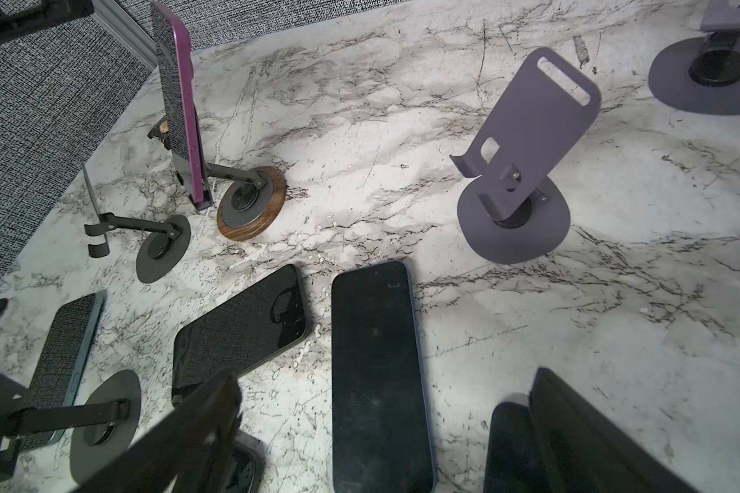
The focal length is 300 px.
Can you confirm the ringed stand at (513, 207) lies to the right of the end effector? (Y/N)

Y.

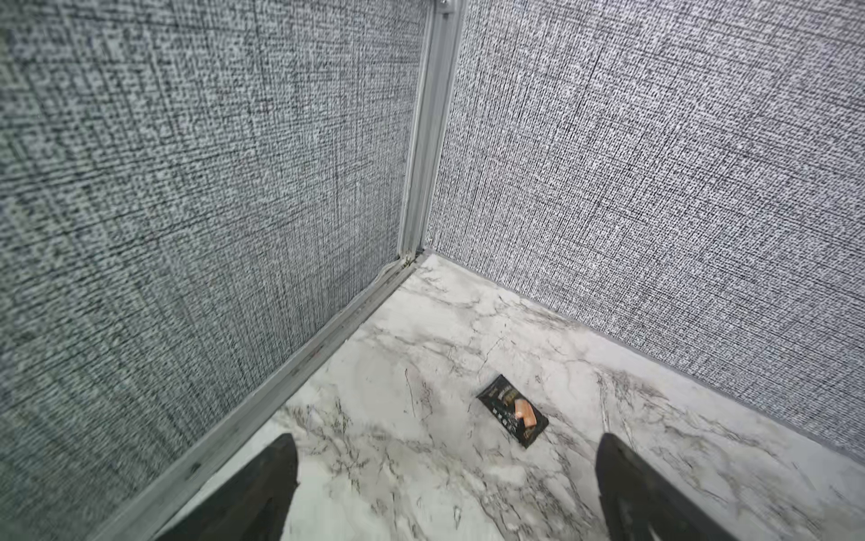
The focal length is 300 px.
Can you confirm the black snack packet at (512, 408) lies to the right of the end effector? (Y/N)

Y.

